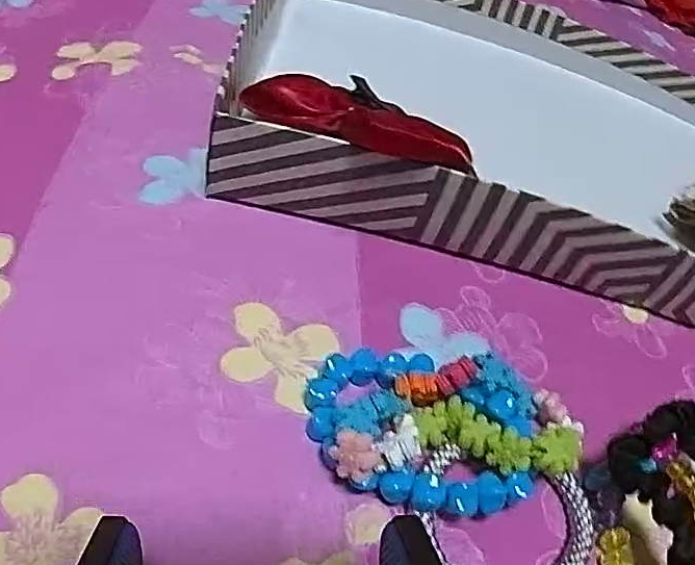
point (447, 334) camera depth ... 8 inches
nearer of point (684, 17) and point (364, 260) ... point (364, 260)
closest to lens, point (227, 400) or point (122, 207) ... point (227, 400)
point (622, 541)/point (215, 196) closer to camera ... point (622, 541)
